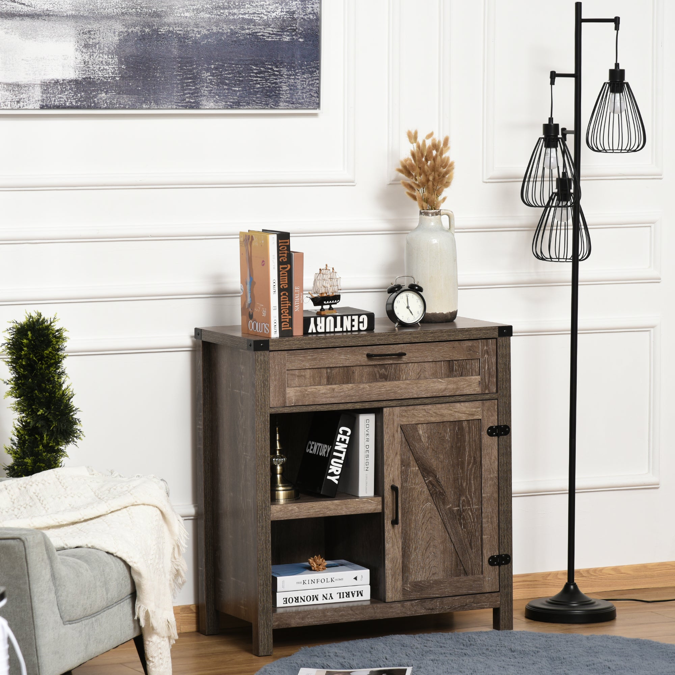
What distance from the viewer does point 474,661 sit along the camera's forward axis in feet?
16.5

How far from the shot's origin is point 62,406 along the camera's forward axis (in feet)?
16.2

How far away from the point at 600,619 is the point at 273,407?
53.1 inches

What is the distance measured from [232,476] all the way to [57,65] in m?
1.25

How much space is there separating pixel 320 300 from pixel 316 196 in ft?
2.17

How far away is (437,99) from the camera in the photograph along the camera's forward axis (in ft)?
19.9

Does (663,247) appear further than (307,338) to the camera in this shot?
Yes

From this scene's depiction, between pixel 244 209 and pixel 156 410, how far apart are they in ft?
2.15

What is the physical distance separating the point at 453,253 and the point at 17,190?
4.13 feet

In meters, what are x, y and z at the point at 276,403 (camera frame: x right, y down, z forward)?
(-0.16, 0.17, 5.11)

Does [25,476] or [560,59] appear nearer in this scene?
[25,476]

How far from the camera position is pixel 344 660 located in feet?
16.4

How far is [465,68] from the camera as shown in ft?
19.9

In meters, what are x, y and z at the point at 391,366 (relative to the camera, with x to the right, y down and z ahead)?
(0.15, 0.08, 5.29)

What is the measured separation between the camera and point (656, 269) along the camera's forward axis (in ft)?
21.2

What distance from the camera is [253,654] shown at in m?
5.28

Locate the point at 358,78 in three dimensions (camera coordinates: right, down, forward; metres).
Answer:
(0.06, -0.79, 5.92)

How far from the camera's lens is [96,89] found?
5521mm

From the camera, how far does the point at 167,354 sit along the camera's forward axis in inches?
227

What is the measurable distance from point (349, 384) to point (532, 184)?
4.26 feet
